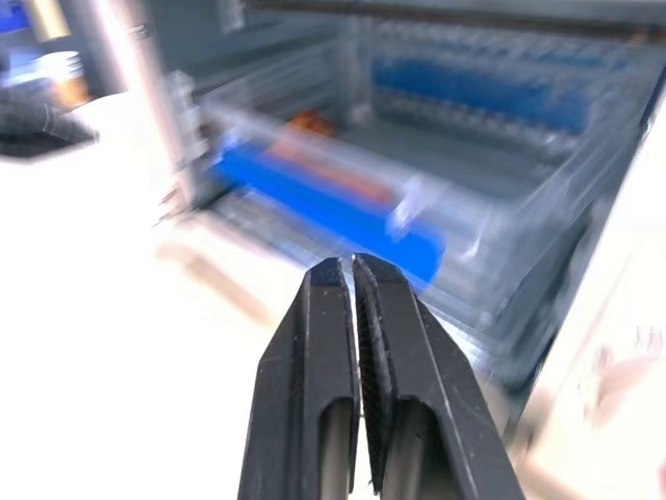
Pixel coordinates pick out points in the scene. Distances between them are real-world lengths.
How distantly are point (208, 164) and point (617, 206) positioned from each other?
0.845ft

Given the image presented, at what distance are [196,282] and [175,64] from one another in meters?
0.15

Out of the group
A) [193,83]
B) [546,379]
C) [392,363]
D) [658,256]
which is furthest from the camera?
[193,83]

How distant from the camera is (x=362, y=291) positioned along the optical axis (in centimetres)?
8.0

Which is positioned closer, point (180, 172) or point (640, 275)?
point (640, 275)

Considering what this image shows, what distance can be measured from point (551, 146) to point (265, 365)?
35.6 cm

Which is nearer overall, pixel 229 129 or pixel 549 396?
pixel 549 396

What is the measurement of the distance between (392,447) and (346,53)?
1.297ft

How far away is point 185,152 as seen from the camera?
28.7 cm

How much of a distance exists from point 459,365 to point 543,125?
345 mm

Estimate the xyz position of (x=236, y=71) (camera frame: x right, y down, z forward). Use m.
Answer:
(-0.066, -0.129, 0.297)

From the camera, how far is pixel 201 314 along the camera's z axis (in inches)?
10.83

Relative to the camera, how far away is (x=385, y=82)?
16.29 inches

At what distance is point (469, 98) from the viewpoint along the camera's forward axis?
0.38 metres

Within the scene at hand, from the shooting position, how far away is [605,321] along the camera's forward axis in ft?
0.42

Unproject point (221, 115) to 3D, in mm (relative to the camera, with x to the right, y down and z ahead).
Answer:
(-78, -97, 297)

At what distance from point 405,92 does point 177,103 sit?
0.23 meters

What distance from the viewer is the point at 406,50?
388 mm

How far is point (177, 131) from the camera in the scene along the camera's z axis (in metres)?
0.28

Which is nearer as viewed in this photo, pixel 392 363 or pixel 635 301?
pixel 392 363

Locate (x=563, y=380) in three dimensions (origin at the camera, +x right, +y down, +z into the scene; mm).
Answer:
(87, 49, 149)

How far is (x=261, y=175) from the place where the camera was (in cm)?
27.7

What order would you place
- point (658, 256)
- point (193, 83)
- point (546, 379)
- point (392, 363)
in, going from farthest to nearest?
point (193, 83) > point (546, 379) > point (658, 256) > point (392, 363)
